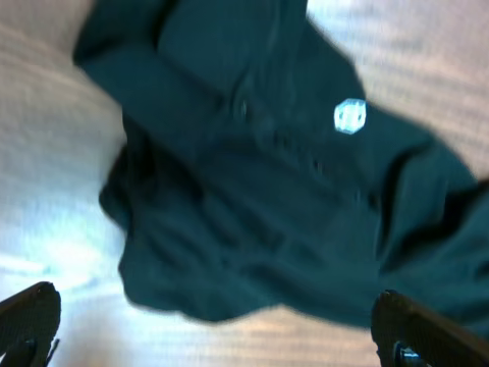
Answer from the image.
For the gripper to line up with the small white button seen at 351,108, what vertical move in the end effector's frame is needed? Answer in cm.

1.2 centimeters up.

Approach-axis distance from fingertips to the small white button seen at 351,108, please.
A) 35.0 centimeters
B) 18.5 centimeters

B) 18.5 centimeters

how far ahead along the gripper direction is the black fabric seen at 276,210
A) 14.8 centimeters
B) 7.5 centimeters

A) 14.8 centimeters

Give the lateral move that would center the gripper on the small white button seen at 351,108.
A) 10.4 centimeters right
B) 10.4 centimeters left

A) 10.4 centimeters right

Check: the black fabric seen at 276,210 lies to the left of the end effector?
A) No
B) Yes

A) No

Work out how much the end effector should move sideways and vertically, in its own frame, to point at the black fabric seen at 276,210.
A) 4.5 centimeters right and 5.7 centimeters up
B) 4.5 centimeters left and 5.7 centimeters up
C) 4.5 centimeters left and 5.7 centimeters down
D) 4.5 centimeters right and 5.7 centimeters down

D) 4.5 centimeters right and 5.7 centimeters down

